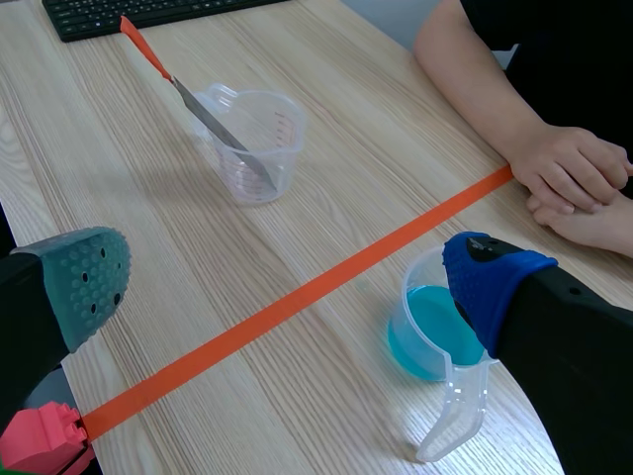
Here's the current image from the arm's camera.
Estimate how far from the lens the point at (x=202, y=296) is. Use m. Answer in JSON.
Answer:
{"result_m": 0.352}
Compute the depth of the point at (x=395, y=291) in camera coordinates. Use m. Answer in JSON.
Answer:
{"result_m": 0.376}
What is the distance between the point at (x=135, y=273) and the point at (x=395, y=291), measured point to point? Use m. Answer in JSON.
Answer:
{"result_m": 0.245}
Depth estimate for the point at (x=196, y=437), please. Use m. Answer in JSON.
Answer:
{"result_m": 0.288}
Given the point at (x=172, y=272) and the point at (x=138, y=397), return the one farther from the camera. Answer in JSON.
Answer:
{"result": "point at (x=172, y=272)"}
